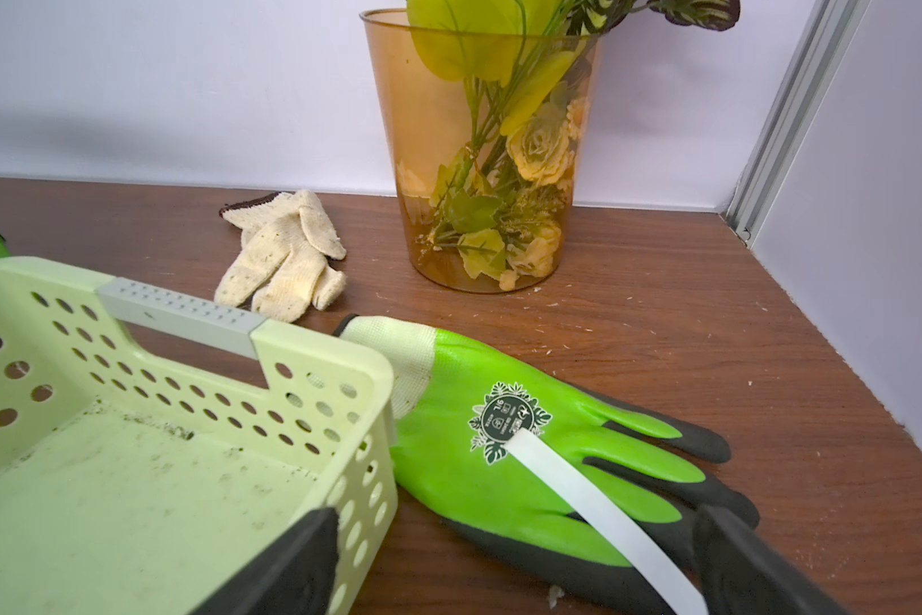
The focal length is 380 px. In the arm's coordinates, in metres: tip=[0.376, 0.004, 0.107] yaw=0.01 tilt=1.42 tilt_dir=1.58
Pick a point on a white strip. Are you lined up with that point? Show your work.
White strip: at (587, 504)
Going straight down, the gripper lands: below the image
Offset right in the image ≈ 0.040 m
Offset up in the image ≈ 0.046 m
Image right, in the arm's axes = (cos(yaw), sin(yaw)) = (cos(0.01), sin(0.01)) = (1.000, 0.010)
Image up, in the arm's axes = (-sin(yaw), cos(yaw)) = (-0.010, 1.000)
Move = offset right × image right + offset up × image up = 0.040 × (1.000, 0.010) + 0.046 × (-0.010, 1.000) = (0.040, 0.046) m
Target = tip + move = (0.376, 0.004) + (0.040, 0.046) = (0.416, 0.050) m
Distance to move = √(0.040² + 0.046²) = 0.061 m
Lined up (within 0.02 m)? 0.061 ≥ 0.02, so no
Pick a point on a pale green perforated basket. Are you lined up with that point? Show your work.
Pale green perforated basket: at (324, 356)
Going straight down, the gripper lands: below the image
Offset right in the image ≈ -0.067 m
Offset up in the image ≈ 0.062 m
Image right, in the arm's axes = (cos(yaw), sin(yaw)) = (cos(0.01), sin(0.01)) = (1.000, 0.010)
Image up, in the arm's axes = (-sin(yaw), cos(yaw)) = (-0.010, 1.000)
Move = offset right × image right + offset up × image up = -0.067 × (1.000, 0.010) + 0.062 × (-0.010, 1.000) = (-0.068, 0.061) m
Target = tip + move = (0.376, 0.004) + (-0.068, 0.061) = (0.308, 0.065) m
Distance to move = √((-0.068)² + 0.061²) = 0.091 m
Lined up (within 0.02 m)? 0.091 ≥ 0.02, so no
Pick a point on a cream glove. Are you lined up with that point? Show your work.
Cream glove: at (281, 260)
Going straight down, the gripper lands: below the image
Offset right in the image ≈ -0.182 m
Offset up in the image ≈ 0.234 m
Image right, in the arm's axes = (cos(yaw), sin(yaw)) = (cos(0.01), sin(0.01)) = (1.000, 0.010)
Image up, in the arm's axes = (-sin(yaw), cos(yaw)) = (-0.010, 1.000)
Move = offset right × image right + offset up × image up = -0.182 × (1.000, 0.010) + 0.234 × (-0.010, 1.000) = (-0.184, 0.232) m
Target = tip + move = (0.376, 0.004) + (-0.184, 0.232) = (0.192, 0.236) m
Distance to move = √((-0.184)² + 0.232²) = 0.296 m
Lined up (within 0.02 m)? 0.296 ≥ 0.02, so no
